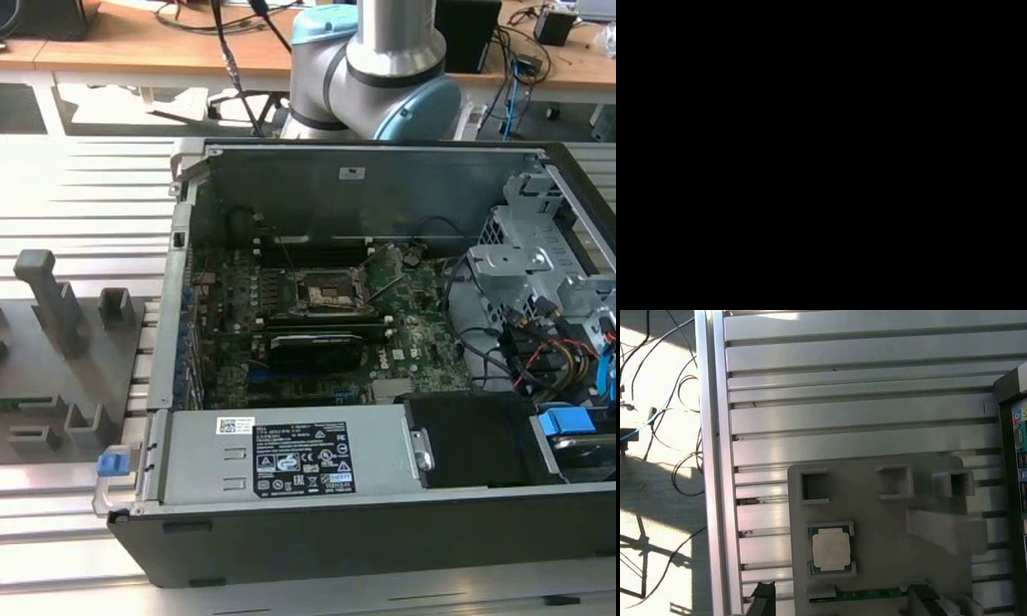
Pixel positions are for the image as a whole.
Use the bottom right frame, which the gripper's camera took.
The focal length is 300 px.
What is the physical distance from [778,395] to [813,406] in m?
0.04

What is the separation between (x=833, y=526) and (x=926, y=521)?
0.10 meters

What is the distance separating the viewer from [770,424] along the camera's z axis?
37.9cm

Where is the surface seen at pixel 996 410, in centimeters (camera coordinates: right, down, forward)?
(22.1, -6.6, 38.6)

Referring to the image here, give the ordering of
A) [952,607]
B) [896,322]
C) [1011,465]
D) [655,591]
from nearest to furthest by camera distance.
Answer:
[952,607]
[1011,465]
[896,322]
[655,591]

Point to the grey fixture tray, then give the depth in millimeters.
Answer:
(885,527), 366 millimeters

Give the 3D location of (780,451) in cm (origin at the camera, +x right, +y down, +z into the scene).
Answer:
(-5.3, -1.4, 37.6)

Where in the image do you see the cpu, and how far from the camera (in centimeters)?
[831,548], 34.7 centimeters

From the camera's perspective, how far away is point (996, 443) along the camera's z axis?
38.4cm

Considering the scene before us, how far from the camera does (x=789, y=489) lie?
36.7cm

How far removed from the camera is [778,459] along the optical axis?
375 mm

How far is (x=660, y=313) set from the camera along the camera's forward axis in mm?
1240

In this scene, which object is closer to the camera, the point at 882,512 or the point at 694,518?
the point at 882,512

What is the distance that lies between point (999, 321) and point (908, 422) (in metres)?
0.18

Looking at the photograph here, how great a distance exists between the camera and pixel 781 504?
1.216ft

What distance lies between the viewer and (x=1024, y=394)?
1.105 ft

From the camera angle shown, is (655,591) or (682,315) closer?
(655,591)

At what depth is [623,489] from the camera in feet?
3.87

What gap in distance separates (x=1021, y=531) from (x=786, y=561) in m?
0.28
